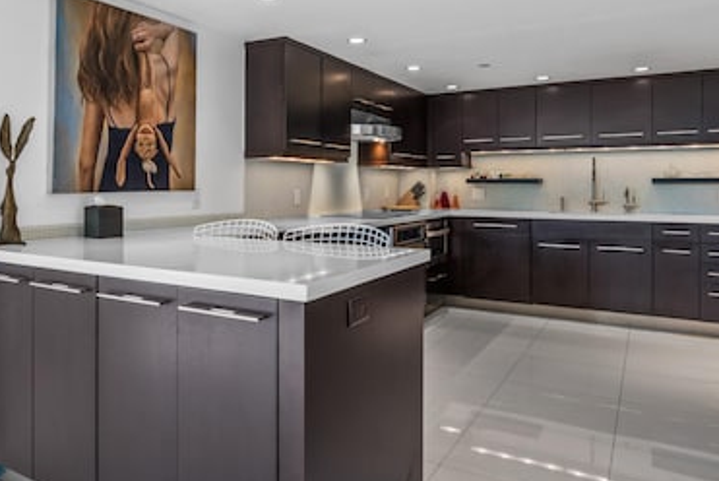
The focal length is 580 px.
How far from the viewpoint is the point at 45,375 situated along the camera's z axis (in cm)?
205

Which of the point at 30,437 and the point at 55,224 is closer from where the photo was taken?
the point at 30,437

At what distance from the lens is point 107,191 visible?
2.85 metres

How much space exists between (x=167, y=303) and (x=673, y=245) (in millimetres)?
4554

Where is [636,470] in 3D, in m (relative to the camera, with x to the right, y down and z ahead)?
(1.15, 0.95, 2.68)

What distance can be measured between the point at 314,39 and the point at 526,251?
2.86 m

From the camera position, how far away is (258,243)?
242cm

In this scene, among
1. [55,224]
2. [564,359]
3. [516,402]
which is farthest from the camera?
[564,359]

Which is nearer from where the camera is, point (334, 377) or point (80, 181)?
point (334, 377)

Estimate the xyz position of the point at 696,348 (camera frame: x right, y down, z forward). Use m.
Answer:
(2.45, 0.77, 4.63)

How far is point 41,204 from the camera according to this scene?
252 cm

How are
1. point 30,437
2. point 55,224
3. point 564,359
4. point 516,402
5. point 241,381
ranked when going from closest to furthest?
point 241,381
point 30,437
point 55,224
point 516,402
point 564,359

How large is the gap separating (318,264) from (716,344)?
411 centimetres

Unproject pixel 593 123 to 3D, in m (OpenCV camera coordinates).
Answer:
(2.16, -1.11, 5.58)

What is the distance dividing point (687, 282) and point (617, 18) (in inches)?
97.6

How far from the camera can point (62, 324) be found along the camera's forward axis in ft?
6.50

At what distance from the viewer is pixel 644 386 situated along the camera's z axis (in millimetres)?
3731

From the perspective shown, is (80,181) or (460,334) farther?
(460,334)

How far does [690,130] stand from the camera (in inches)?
208

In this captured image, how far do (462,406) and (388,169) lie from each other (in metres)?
3.34

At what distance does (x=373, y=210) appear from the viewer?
5809 millimetres

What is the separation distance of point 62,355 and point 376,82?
3.79 metres

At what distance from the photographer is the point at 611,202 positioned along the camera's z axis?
5898 mm
